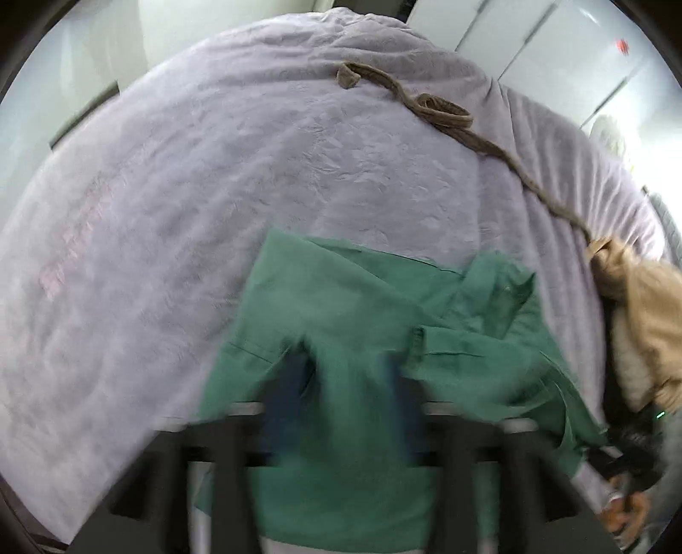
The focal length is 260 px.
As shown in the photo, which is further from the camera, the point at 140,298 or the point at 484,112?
the point at 484,112

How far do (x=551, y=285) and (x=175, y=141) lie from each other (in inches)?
26.38

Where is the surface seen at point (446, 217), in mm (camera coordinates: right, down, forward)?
(153, -104, 347)

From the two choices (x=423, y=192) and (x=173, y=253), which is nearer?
(x=173, y=253)

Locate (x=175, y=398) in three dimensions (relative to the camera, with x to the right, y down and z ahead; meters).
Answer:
(-0.149, 0.098, 0.190)

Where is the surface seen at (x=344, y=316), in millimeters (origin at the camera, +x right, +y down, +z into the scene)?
(4, 24, 236)

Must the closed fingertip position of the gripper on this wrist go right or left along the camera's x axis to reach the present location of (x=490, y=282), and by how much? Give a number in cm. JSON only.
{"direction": "right", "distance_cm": 20.0}

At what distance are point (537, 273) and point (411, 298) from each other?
30.2cm

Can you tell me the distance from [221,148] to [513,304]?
1.480 feet

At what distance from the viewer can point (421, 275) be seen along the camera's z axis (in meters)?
0.293

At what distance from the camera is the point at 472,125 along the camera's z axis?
0.457 metres

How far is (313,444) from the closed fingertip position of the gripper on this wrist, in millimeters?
122

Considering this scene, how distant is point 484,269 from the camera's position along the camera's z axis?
1.026 feet

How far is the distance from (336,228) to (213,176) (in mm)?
164

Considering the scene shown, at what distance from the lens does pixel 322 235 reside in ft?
0.912

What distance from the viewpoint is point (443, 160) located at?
1.285ft

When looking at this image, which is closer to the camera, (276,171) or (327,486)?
(327,486)

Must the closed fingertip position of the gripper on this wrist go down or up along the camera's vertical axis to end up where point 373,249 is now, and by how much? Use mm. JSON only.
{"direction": "up", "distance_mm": 80}

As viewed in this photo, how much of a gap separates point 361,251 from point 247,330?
0.476 ft

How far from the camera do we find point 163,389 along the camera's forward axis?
18.9cm

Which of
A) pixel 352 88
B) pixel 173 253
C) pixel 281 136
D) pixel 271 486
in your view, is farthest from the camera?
pixel 352 88

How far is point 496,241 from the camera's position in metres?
0.357

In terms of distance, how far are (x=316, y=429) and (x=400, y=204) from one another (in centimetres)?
28.0

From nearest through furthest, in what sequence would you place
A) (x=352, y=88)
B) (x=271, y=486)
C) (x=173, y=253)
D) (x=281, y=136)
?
1. (x=271, y=486)
2. (x=173, y=253)
3. (x=281, y=136)
4. (x=352, y=88)

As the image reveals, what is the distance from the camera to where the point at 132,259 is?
219mm

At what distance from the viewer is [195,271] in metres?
0.234

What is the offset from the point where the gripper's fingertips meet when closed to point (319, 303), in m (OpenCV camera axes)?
(-0.018, -0.023, 0.106)
